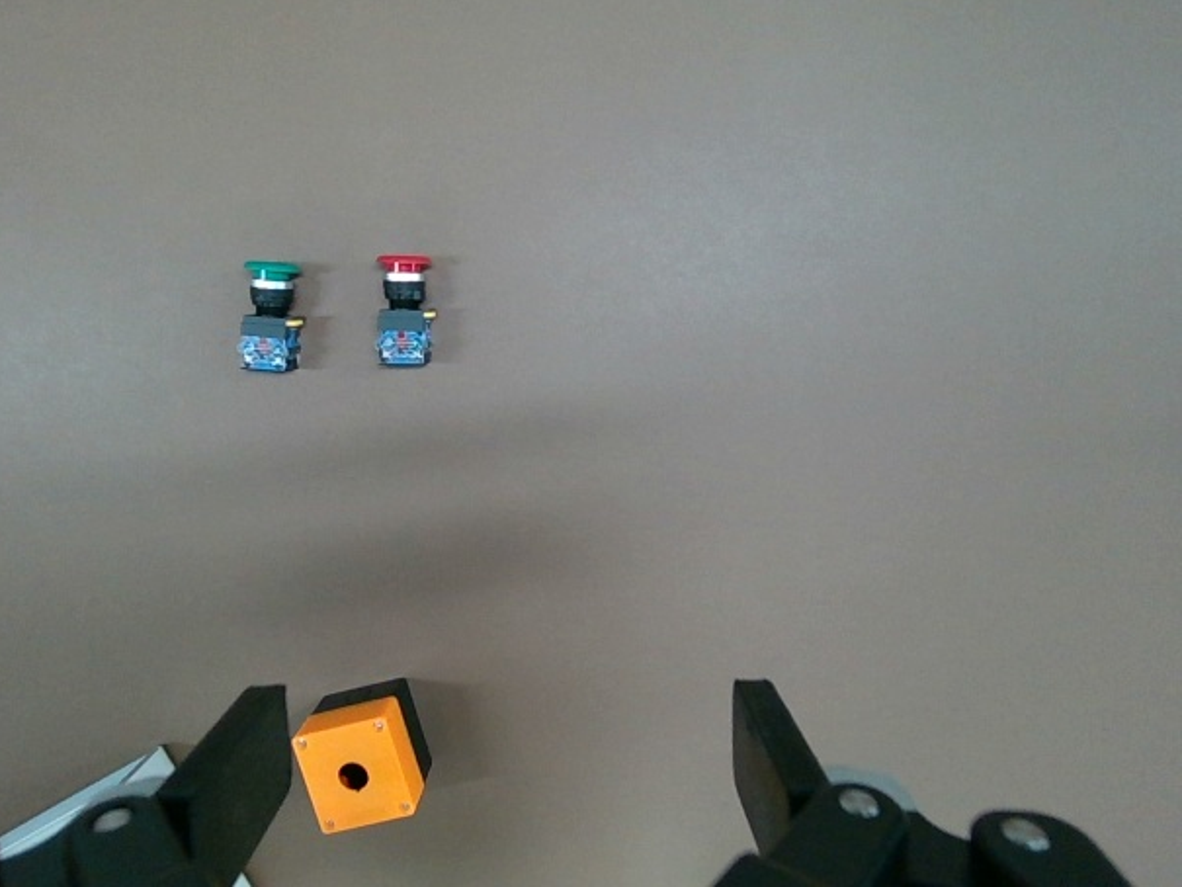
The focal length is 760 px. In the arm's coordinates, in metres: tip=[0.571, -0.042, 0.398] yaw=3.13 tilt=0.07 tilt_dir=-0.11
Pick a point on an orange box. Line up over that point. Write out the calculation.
Orange box: pixel (356, 755)
Where the gripper would land: (581, 442)
Gap right in the picture ~ -0.160 m
Gap up in the picture ~ -0.219 m
Picture right, in the arm's axes = (cos(yaw), sin(yaw)) = (cos(3.13), sin(3.13)) = (-1.000, 0.012)
Picture up, in the arm's axes = (-sin(yaw), cos(yaw)) = (-0.012, -1.000)
Move = gap right * picture right + gap up * picture up = -0.160 * (-1.000, 0.012) + (-0.219) * (-0.012, -1.000) = (0.163, 0.217) m
New position = tip + move = (0.571, -0.042) + (0.163, 0.217) = (0.734, 0.175) m
Distance to move = sqrt(0.163**2 + 0.217**2) = 0.271 m
Lined up to begin with (within 0.02 m)? 0.271 >= 0.02, so no
